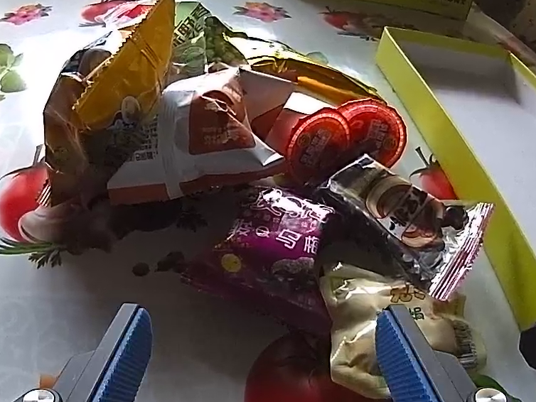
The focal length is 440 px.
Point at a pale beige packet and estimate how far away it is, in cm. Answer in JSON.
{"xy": [355, 293], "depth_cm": 18.1}
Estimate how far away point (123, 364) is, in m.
0.094
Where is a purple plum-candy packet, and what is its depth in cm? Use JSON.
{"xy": [264, 264], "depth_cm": 17.3}
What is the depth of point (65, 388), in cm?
7.9
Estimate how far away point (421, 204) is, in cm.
21.0
